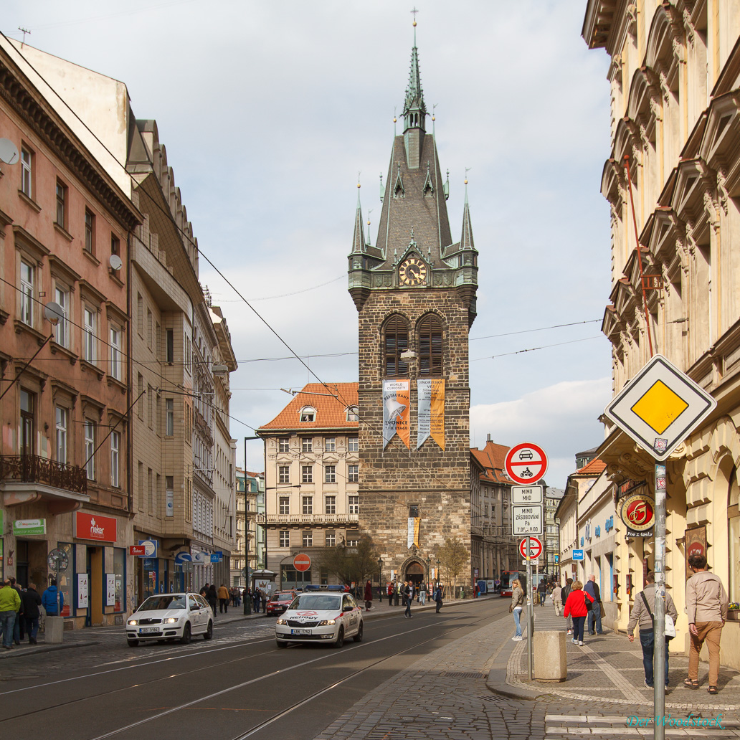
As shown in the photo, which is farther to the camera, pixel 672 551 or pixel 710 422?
pixel 672 551

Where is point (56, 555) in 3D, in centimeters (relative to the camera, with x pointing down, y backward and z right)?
(475, -2536, -804)

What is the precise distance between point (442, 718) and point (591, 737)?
1.97 meters

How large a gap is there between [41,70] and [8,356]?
18401 millimetres

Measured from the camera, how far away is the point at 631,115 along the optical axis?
72.6ft

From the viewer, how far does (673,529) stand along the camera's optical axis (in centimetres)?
1933

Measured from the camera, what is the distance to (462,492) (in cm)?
7887

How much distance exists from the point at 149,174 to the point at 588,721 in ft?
106

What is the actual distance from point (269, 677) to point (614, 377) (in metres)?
17.4

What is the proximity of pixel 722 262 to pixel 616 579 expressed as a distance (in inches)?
669

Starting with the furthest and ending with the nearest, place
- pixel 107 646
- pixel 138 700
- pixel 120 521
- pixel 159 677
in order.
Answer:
pixel 120 521 → pixel 107 646 → pixel 159 677 → pixel 138 700

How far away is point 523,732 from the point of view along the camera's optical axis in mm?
9950

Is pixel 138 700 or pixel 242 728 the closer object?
pixel 242 728

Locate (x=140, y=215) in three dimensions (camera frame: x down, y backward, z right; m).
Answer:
(-5.80, -37.10, -8.62)

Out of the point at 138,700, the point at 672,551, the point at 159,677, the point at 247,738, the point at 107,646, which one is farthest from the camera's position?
the point at 107,646

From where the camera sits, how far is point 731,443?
555 inches

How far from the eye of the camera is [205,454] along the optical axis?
59.1 meters

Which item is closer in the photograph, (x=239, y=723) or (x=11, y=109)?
(x=239, y=723)

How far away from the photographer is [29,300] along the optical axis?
89.3ft

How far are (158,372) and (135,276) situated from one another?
584cm

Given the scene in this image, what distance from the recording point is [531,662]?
566 inches

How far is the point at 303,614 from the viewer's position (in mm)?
22980

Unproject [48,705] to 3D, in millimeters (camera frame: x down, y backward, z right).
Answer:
(4054, -11958, -3889)
